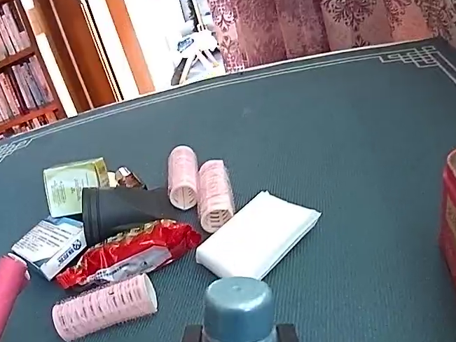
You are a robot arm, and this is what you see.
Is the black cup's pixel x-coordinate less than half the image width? Yes.
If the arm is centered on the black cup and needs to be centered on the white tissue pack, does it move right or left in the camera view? Right.
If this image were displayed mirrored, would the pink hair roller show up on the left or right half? Right.
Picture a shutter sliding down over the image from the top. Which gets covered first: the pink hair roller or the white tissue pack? The white tissue pack.
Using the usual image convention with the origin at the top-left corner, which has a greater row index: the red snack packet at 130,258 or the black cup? The red snack packet.
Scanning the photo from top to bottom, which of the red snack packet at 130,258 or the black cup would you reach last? The red snack packet.
